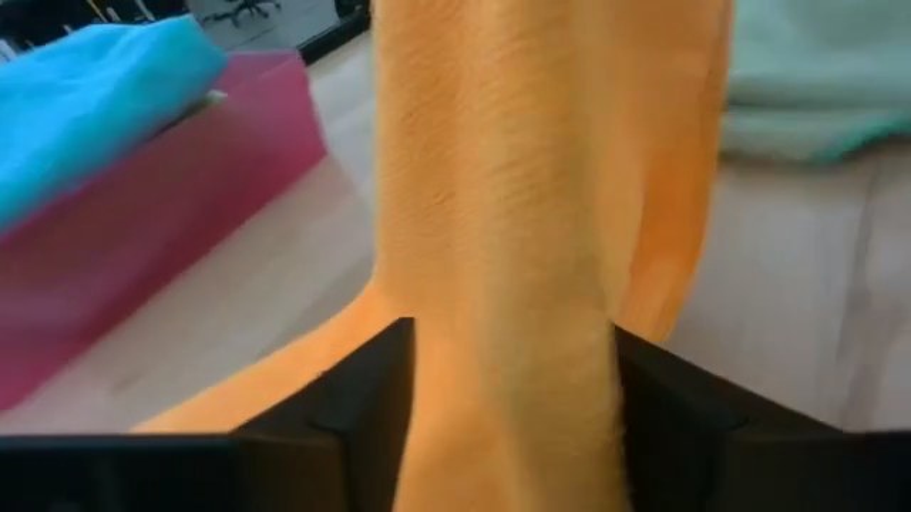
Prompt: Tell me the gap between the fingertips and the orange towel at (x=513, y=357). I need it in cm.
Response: approximately 2.0 centimetres

